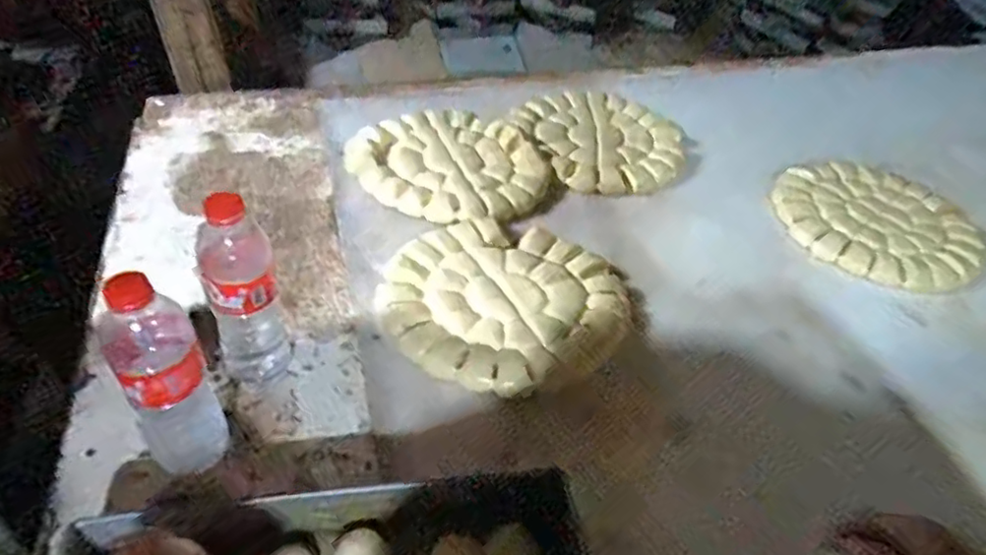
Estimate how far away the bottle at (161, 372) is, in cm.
53.0
